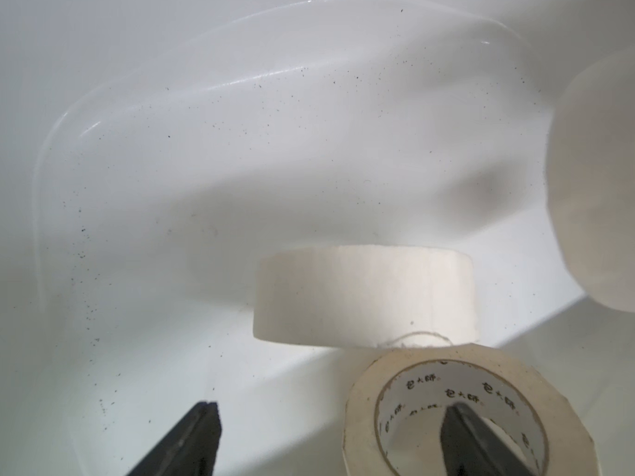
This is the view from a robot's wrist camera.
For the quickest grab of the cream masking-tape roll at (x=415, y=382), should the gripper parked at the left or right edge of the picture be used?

right

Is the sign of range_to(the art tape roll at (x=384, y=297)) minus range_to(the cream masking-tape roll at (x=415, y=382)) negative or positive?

negative

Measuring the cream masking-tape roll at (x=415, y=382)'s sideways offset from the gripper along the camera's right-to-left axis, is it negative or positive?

negative

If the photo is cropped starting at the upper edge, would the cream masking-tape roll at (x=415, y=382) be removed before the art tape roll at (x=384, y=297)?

no

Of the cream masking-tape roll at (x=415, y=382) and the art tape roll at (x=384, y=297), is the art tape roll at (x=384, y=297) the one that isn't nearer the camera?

no

